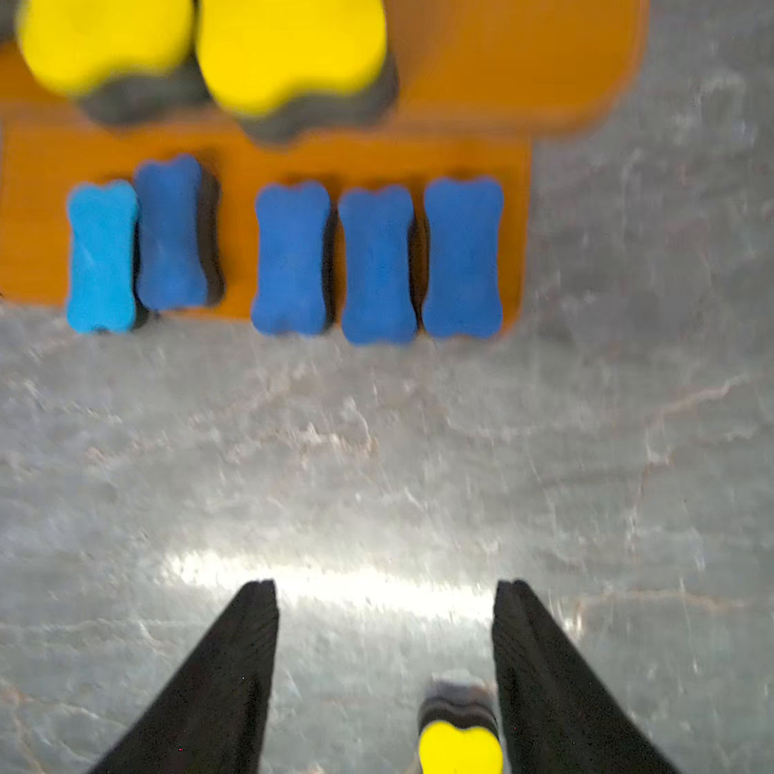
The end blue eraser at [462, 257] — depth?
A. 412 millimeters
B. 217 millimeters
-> B
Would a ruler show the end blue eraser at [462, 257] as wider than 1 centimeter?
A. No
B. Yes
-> B
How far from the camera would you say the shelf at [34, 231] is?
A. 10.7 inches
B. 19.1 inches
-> A
